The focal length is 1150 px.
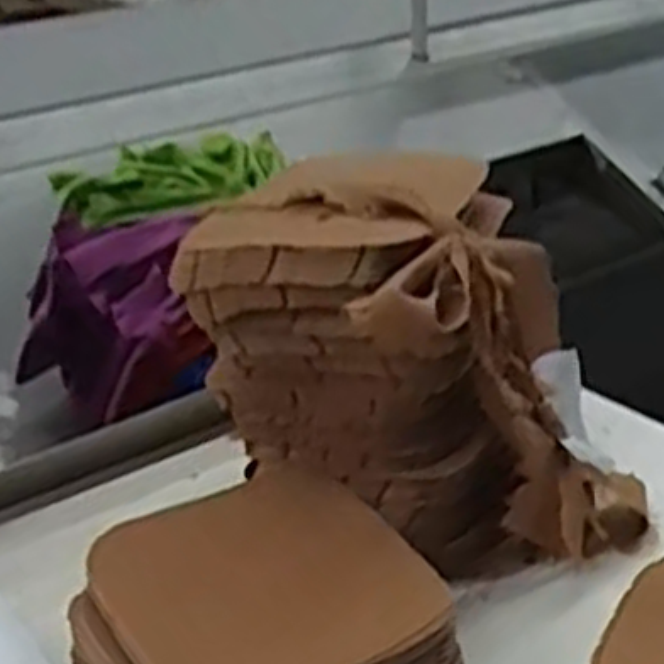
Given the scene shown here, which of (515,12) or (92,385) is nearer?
(92,385)

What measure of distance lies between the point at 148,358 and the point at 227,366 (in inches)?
7.44

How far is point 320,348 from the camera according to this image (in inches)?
20.84

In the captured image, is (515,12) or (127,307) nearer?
(127,307)

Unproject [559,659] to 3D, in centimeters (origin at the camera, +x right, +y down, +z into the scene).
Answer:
(10.0, 14.5, 48.9)

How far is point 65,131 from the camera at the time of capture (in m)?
1.026

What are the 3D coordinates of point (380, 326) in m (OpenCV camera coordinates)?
(0.021, -0.002, 0.490)

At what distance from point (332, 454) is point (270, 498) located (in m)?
0.038

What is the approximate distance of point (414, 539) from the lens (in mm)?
542

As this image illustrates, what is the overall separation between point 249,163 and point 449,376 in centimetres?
33.6

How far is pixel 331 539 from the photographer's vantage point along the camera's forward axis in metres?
0.517

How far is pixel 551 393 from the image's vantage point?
1.795ft

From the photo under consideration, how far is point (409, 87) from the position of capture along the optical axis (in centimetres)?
124.7

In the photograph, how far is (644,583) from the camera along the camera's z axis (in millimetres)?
515

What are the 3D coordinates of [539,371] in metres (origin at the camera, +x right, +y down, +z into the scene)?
(0.099, 0.019, 0.547)

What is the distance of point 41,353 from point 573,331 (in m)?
0.933

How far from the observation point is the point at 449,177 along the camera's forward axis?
1.981 ft

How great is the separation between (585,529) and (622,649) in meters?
0.090

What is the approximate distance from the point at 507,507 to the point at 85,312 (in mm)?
336

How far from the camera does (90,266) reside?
2.410 feet
